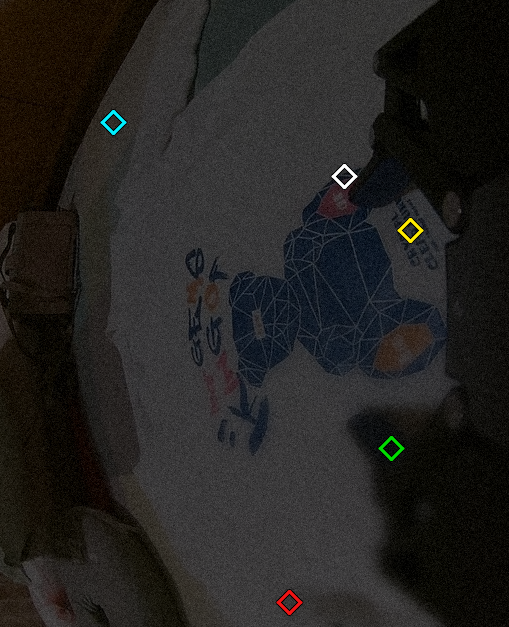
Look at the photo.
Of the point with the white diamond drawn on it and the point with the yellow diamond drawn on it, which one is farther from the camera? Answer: point with the white diamond drawn on it
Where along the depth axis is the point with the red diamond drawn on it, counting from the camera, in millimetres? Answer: 173
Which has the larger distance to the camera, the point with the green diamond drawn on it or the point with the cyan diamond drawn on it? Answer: point with the cyan diamond drawn on it
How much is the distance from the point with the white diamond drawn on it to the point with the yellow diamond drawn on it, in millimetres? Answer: 48
